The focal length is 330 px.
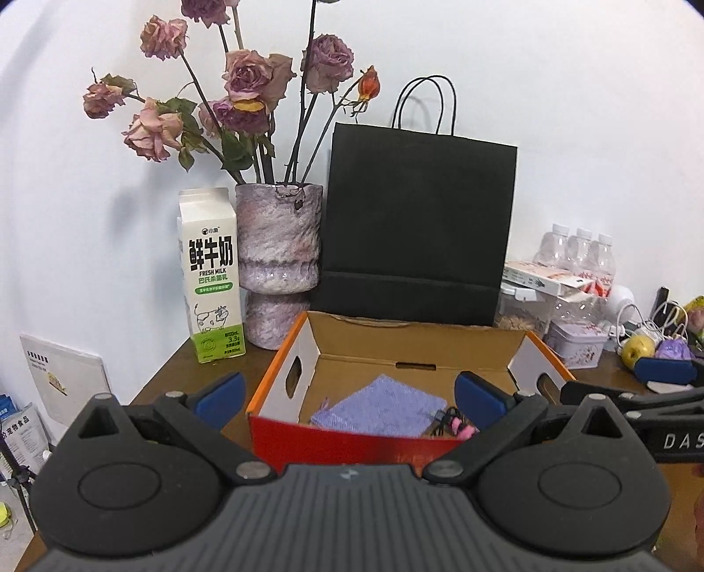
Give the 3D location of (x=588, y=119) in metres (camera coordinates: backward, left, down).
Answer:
(-0.443, -0.462, -0.338)

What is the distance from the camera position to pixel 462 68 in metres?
0.438

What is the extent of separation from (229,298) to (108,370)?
0.538m

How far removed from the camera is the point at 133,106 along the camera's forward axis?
45.9 cm

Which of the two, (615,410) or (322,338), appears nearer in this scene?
(615,410)

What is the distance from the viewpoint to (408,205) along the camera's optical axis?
1.350 feet

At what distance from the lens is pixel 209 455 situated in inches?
2.44

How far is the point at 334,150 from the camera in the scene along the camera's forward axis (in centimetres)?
39.5

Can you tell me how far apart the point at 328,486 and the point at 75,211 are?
792 mm

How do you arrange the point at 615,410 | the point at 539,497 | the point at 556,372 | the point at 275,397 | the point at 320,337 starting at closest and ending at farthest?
the point at 539,497 → the point at 615,410 → the point at 275,397 → the point at 556,372 → the point at 320,337

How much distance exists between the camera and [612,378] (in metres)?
0.415

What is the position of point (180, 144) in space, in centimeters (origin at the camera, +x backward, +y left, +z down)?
(-31.7, 19.8, -17.4)

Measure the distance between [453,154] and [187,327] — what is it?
56.3 centimetres

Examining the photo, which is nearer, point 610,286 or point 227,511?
point 227,511

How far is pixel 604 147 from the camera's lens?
45.7 cm

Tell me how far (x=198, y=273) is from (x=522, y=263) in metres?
0.495

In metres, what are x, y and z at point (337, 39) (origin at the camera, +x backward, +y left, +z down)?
(-0.285, 0.015, -0.282)

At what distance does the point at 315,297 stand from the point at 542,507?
16.80 inches

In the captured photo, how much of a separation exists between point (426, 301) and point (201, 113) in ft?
1.357

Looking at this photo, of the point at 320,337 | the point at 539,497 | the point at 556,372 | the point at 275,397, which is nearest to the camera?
the point at 539,497

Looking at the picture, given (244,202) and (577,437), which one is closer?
(577,437)

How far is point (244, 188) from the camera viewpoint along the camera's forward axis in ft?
1.306

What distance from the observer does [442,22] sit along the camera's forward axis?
16.06 inches
